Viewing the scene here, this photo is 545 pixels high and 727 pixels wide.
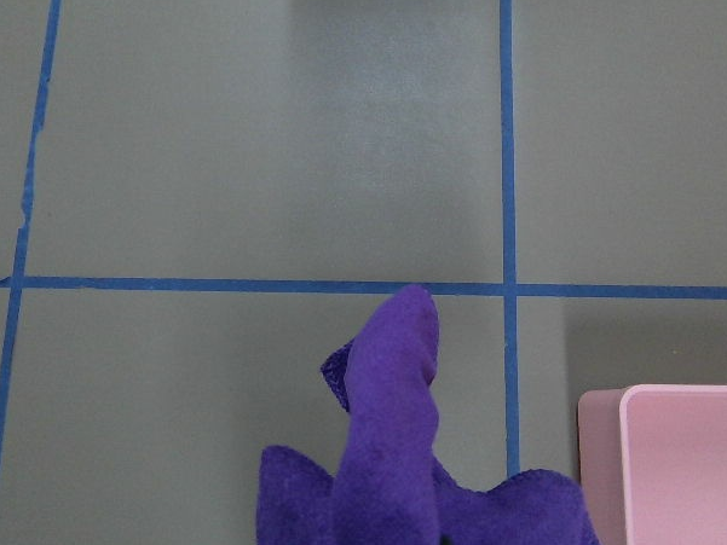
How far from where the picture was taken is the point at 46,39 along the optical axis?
0.496 metres

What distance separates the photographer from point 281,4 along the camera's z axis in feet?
1.620

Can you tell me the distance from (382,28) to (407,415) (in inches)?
16.47

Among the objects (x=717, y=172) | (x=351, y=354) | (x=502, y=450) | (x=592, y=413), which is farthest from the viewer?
(x=717, y=172)

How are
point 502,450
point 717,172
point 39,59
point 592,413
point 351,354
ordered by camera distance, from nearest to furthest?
point 351,354 → point 592,413 → point 502,450 → point 717,172 → point 39,59

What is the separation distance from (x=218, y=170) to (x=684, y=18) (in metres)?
0.423

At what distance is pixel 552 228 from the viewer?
17.87 inches

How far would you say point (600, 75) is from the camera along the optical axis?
473 millimetres

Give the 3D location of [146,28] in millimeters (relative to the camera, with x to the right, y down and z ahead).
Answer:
(-192, -217, 494)

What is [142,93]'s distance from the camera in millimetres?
485

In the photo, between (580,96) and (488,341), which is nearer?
(488,341)

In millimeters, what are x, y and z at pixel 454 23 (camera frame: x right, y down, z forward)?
(79, -218, 485)

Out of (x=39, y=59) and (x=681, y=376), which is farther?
(x=39, y=59)

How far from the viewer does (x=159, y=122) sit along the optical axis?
480 mm

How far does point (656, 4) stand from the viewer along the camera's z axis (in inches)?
18.97

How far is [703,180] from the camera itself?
1.496ft

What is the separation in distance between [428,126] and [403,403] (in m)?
0.357

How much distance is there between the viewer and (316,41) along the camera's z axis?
487 millimetres

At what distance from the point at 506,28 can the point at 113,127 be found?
0.351 metres

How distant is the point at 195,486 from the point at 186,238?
195 mm

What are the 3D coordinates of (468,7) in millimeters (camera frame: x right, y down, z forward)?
(92, -233, 487)

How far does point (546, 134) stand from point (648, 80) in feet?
0.333
